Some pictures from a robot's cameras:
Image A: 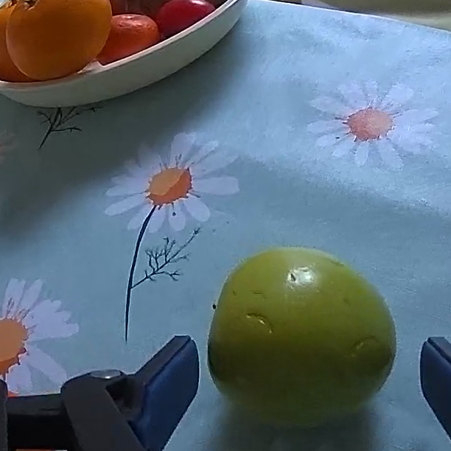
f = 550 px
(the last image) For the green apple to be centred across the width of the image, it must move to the left.
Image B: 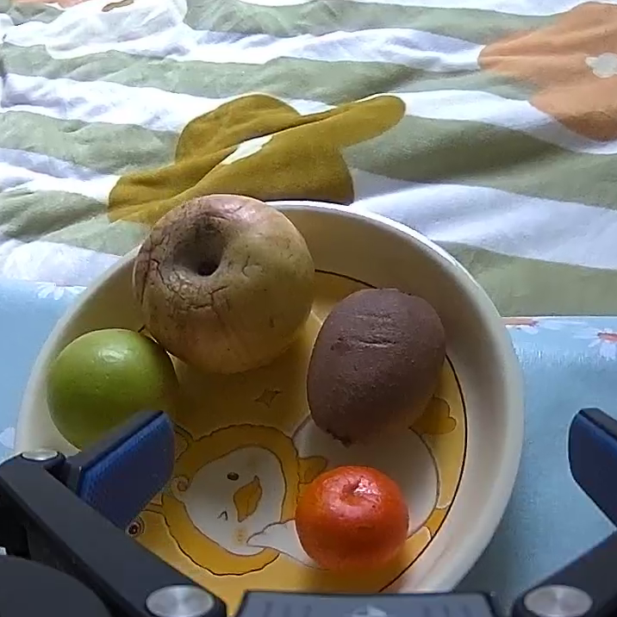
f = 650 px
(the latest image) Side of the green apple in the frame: left.
